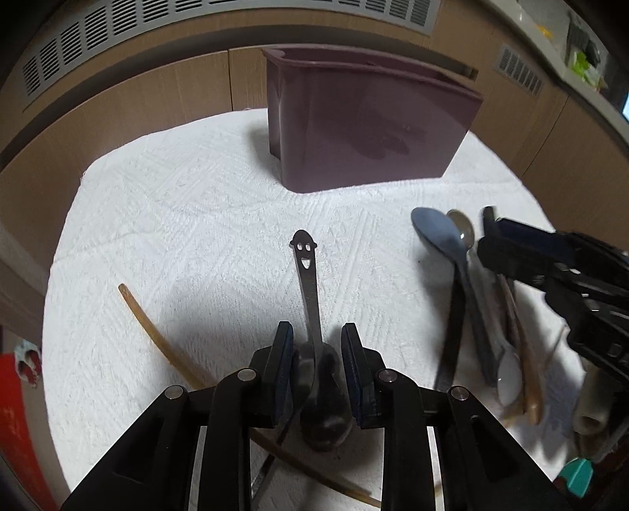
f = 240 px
Operator: Say how much deeper the spot at (391, 89) sits than the spot at (268, 432). Use a full sentence.
Robot: The spot at (391, 89) is farther from the camera than the spot at (268, 432) by 0.8 inches.
Operator: Give me the range from the camera to the spot at (319, 392). Use a full sentence.
Robot: The spot at (319, 392) lies at roughly 4.4 inches from the camera.
Operator: What's nearer the camera in this picture, the spot at (452, 357) or the spot at (116, 203)? Use a full sentence.
Robot: Between the spot at (452, 357) and the spot at (116, 203), the one that comes first in depth is the spot at (452, 357).
Operator: Is the spot at (398, 346) less than 10 inches from the camera? Reply YES or NO.
Robot: YES
Operator: What's the as-the-crow-flies distance from the spot at (319, 392) to the spot at (452, 357)? Use a full sentence.
Robot: The distance separating the spot at (319, 392) and the spot at (452, 357) is roughly 3.4 inches.
